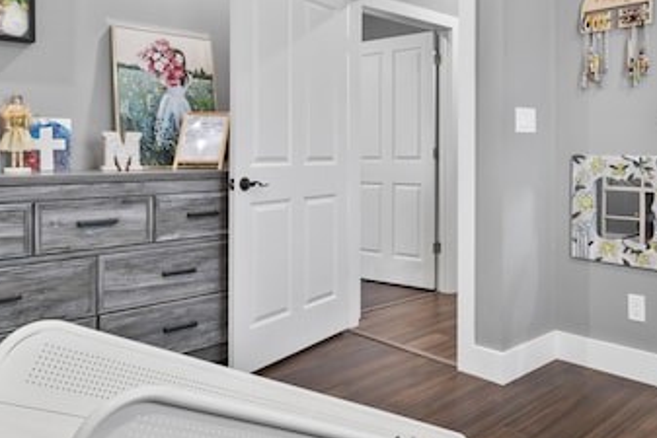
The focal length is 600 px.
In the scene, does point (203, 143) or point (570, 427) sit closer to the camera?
point (570, 427)

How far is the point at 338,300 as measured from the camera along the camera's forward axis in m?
3.61

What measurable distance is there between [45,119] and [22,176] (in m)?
0.59

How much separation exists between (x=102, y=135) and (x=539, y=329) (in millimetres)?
2424

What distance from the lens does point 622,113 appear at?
2.75 metres

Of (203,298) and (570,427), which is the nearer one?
(570,427)

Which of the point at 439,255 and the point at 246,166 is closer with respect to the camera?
the point at 246,166

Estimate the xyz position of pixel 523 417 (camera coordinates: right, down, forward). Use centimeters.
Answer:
(82, 82, 251)

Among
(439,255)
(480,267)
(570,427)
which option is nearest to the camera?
(570,427)

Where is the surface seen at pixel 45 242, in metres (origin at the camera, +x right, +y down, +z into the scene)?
(-1.10, 0.08, 2.55)

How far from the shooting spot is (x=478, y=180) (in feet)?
9.50

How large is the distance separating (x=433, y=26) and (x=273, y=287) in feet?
7.92

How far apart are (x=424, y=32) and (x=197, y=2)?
206 centimetres

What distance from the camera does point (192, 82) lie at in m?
3.40

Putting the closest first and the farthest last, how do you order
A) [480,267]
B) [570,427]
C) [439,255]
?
[570,427]
[480,267]
[439,255]

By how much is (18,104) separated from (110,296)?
965 mm

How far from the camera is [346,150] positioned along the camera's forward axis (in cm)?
359

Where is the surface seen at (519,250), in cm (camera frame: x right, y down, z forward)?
(95, 15, 292)

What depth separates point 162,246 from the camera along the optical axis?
2.87 m

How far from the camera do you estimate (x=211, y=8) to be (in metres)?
3.49

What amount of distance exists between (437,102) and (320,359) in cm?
233

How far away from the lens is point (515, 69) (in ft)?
9.18

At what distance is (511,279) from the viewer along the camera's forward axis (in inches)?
114
